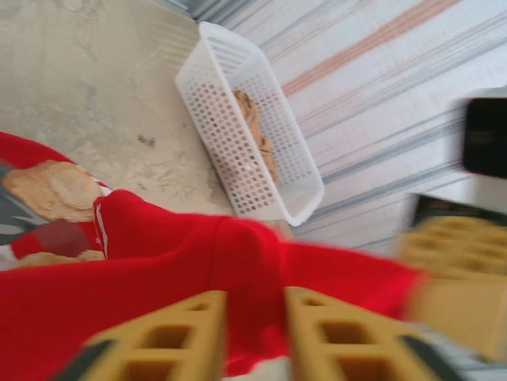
I need the approach-axis distance from the fingertips to the t-shirt located at (159, 271). Use meters.
0.031 m
How much left-right adjustment before the fingers are lined up with the t-shirt located at (159, 271)? Use meters.
0.039 m left
